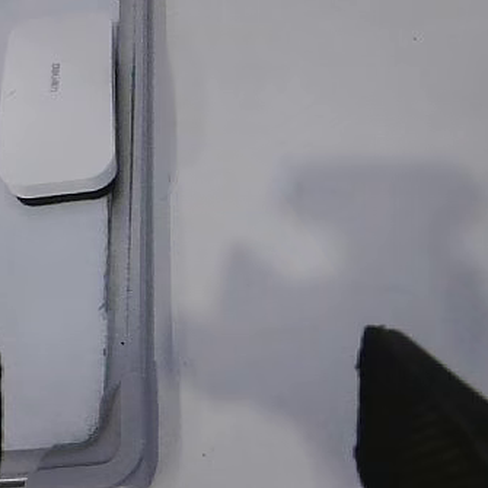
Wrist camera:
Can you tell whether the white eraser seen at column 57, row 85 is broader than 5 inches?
no
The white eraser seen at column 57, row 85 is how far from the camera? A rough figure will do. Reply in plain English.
Somewhere near 15 inches.
